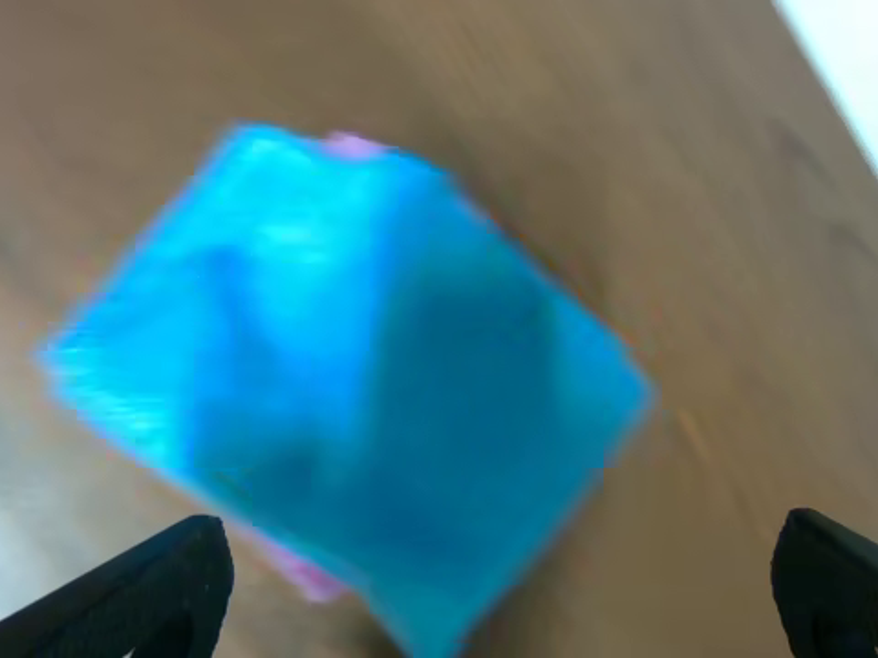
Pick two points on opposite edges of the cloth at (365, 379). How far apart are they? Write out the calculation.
Physical size ≈ 16.0 cm
Endpoints: (163, 213), (553, 533)
Size in the image = sqrt((553 - 163)^2 + (533 - 213)^2) = 504 px
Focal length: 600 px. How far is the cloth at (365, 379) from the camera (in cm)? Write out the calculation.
Depth = focal length * physical size / size in the image = 600 * 16.0 / 504 = 19.0 cm
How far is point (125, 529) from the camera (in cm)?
21.9
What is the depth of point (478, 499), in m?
0.191
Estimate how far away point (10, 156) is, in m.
0.220
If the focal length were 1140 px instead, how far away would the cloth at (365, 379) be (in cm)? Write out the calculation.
Depth = focal length * physical size / size in the image = 1140 * 16.0 / 504 = 36.2 cm
